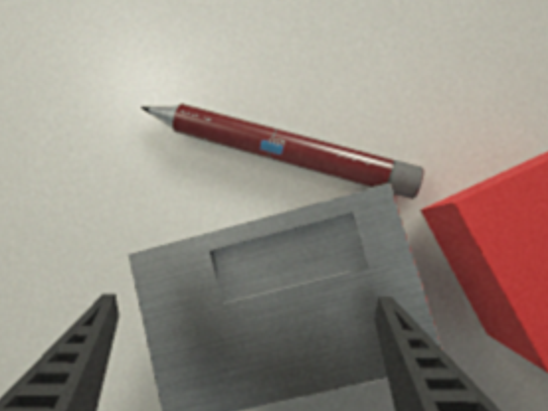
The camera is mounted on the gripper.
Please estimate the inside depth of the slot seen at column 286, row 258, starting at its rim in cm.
around 0.5 centimeters
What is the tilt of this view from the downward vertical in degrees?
around 6°
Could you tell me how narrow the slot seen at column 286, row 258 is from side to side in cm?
around 1.8 centimeters
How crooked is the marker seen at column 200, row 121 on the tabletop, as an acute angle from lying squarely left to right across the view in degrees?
around 17°
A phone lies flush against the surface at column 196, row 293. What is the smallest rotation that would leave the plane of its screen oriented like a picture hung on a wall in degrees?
around 90°
